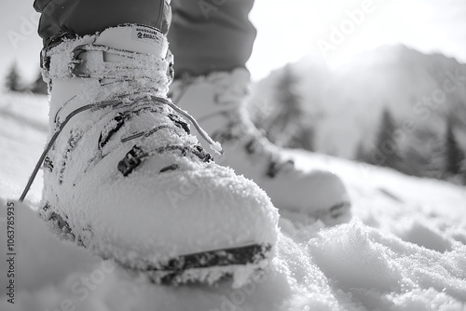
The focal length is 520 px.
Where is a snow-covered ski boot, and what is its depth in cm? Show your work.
Location: (142, 166)
Opposite edges: (52, 41), (237, 281)
Apparent size = sqrt((237 - 52)^2 + (281 - 41)^2) = 303 px
Physical size ≈ 36.0 cm
Distance = focal length * physical size / apparent size = 520 * 36.0 / 303 = 61.8 cm
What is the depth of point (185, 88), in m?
0.726
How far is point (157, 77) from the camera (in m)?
0.642
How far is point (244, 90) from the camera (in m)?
0.732
